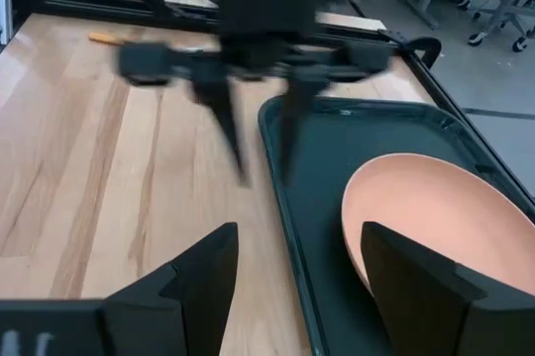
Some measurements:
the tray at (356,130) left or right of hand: right
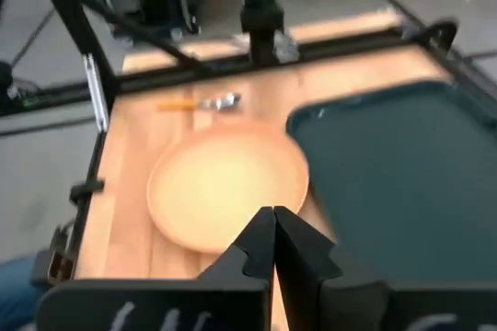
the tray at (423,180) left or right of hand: right
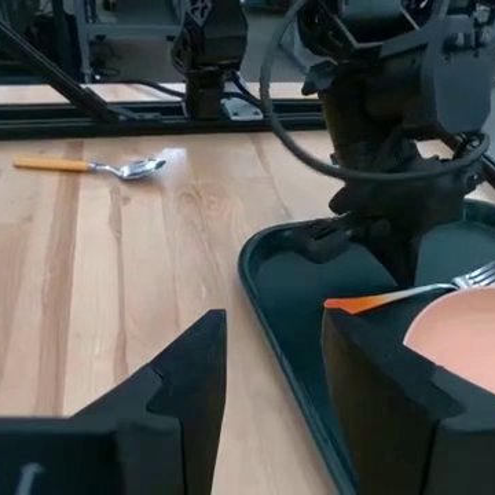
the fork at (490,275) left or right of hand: right
